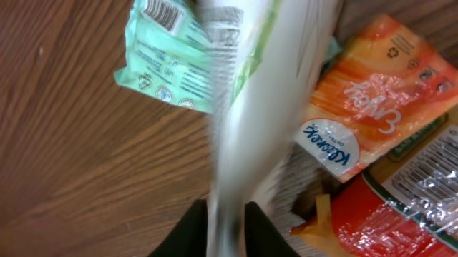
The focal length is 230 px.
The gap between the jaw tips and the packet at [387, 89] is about 96 mm.
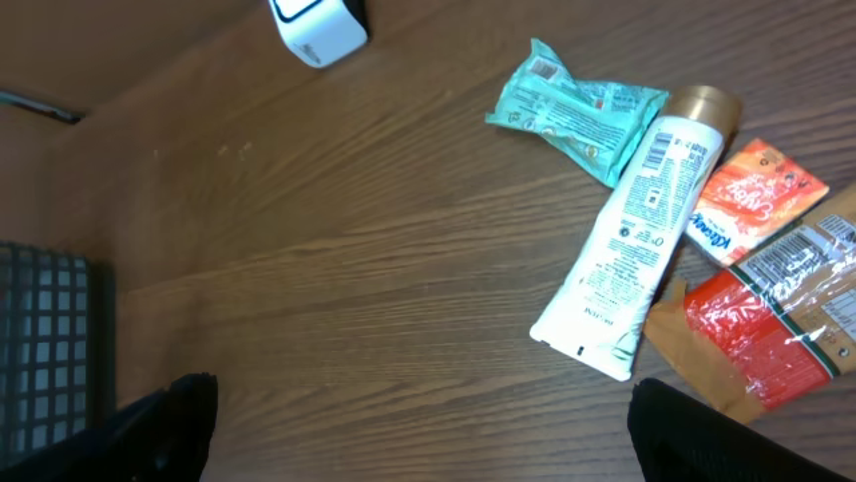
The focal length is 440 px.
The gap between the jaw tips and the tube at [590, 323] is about 244 mm.
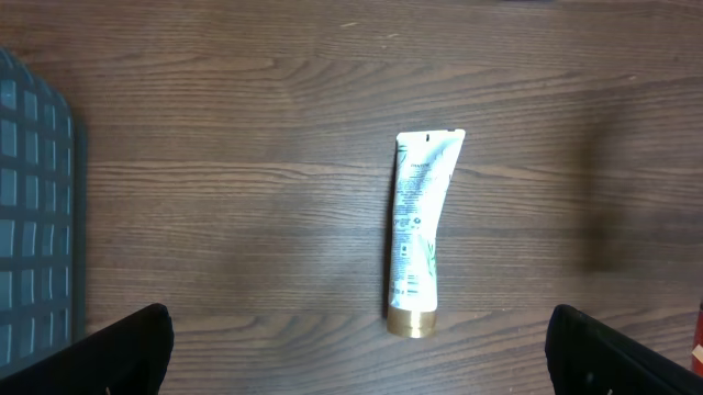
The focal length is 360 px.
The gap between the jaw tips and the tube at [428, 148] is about 302 mm.
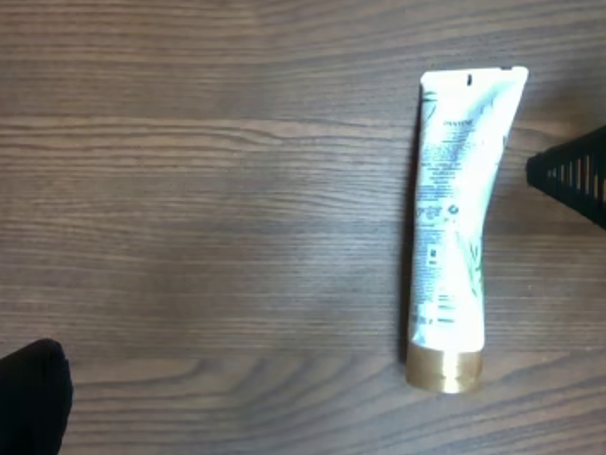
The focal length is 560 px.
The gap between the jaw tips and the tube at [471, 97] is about 302 mm.
